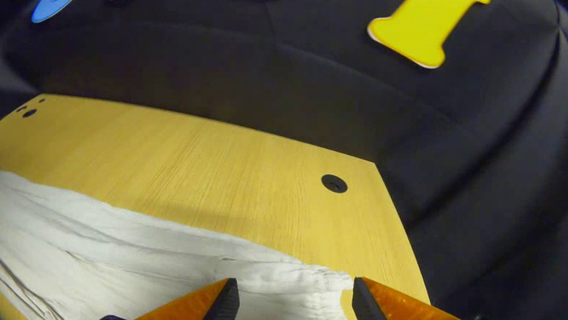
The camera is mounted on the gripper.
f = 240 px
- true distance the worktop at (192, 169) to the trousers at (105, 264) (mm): 226
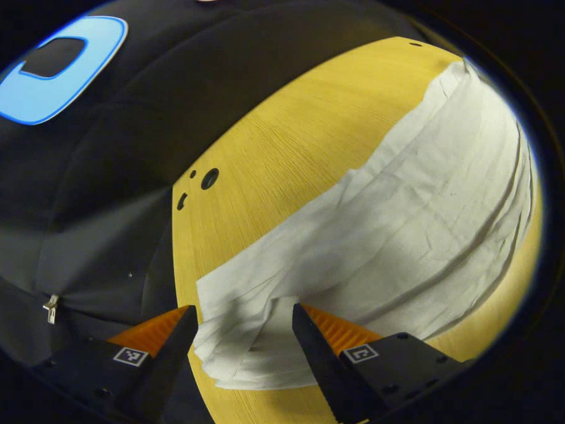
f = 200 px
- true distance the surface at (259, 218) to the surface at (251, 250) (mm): 52
